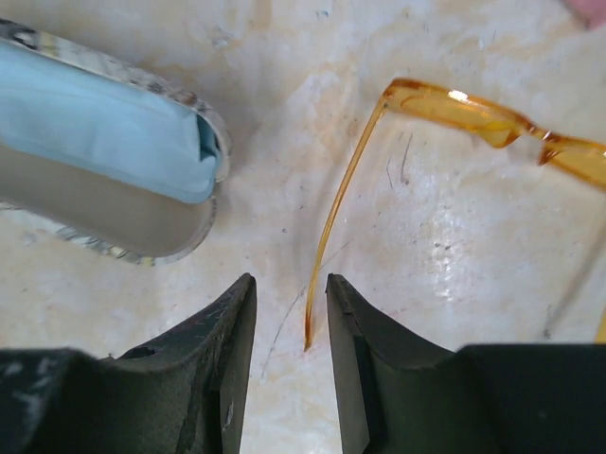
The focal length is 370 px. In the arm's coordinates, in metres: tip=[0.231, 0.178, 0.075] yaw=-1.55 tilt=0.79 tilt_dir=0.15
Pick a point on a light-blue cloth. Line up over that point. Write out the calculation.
Light-blue cloth: at (63, 113)
Where the gripper would land: (309, 255)
Error right in the image ≈ -0.133 m
Error up in the image ≈ 0.078 m
Image right, in the arm's axes = (cos(yaw), sin(yaw)) = (cos(-1.55), sin(-1.55)) = (0.021, -1.000)
Image up, in the arm's axes = (-sin(yaw), cos(yaw)) = (1.000, 0.021)
Move = error right × image right + error up × image up = -0.133 × (0.021, -1.000) + 0.078 × (1.000, 0.021) = (0.075, 0.135) m
Goal = tip + move = (0.231, 0.178) + (0.075, 0.135) = (0.306, 0.313) m
Length of the move = √(0.075² + 0.135²) = 0.154 m
Lined up to begin with (within 0.02 m)? 0.154 ≥ 0.02, so no
